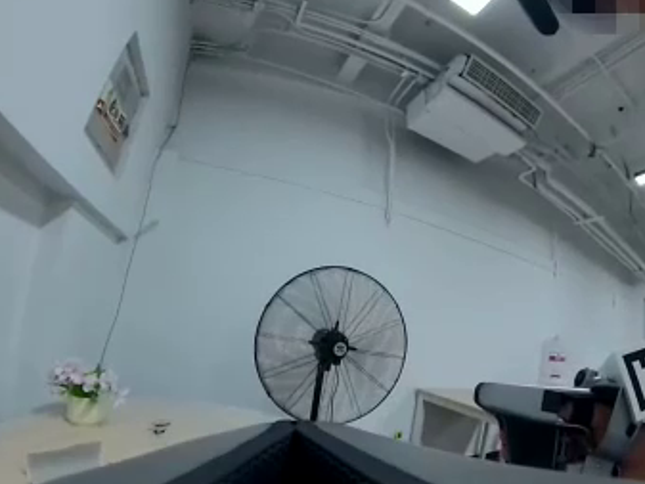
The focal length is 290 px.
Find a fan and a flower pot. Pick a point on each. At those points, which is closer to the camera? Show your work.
Fan: pixel (330, 335), depth ≈ 136.8 cm
Flower pot: pixel (79, 410), depth ≈ 65.4 cm
Depths: 65.4 < 136.8
Closer to the camera: flower pot
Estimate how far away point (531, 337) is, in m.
2.50
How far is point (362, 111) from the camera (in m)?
2.27
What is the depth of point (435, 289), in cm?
223.6
